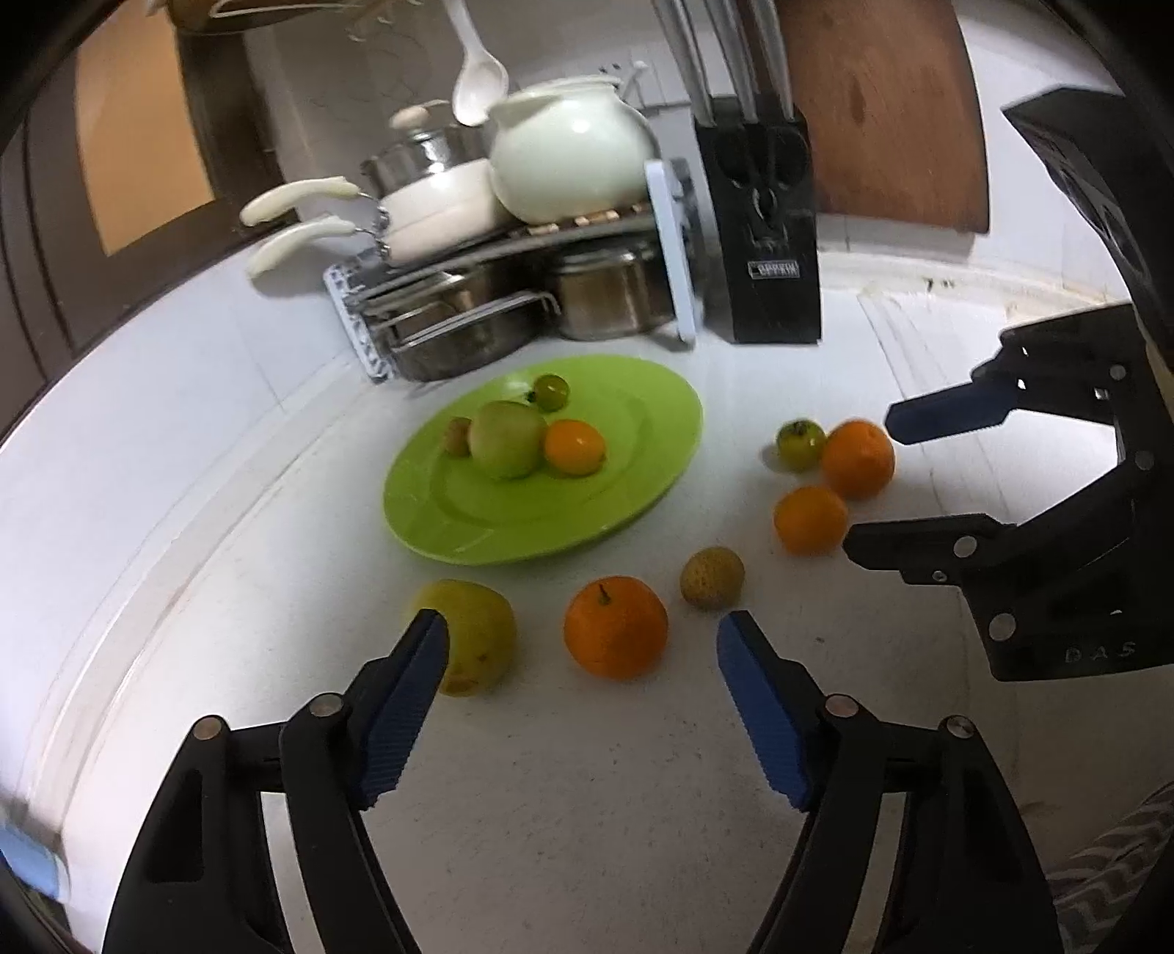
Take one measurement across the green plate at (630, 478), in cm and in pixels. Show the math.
True size ≈ 21.3 cm
Opposite edges: (383, 514), (702, 408)
Size in pixels = √((702 - 383)² + (514 - 408)²) = 336 px
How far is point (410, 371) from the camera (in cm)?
48.3
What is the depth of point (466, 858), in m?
0.13
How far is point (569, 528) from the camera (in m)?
0.23
